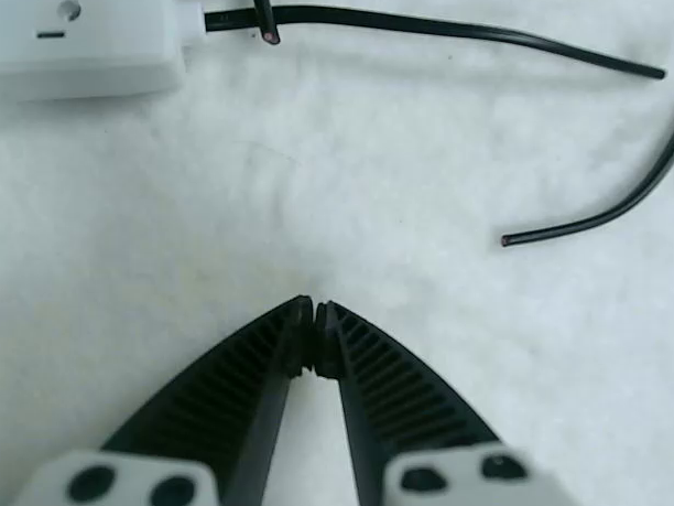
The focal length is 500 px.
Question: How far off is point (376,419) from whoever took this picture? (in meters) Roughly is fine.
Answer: 0.09 m.

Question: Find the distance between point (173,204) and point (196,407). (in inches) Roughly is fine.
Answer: 3 in.

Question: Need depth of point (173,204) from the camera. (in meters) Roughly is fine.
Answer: 0.15 m.

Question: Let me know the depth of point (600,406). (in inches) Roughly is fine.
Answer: 6 in.

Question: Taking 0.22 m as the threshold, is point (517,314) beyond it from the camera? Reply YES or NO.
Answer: NO.

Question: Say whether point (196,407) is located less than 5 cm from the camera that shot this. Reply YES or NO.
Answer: NO.

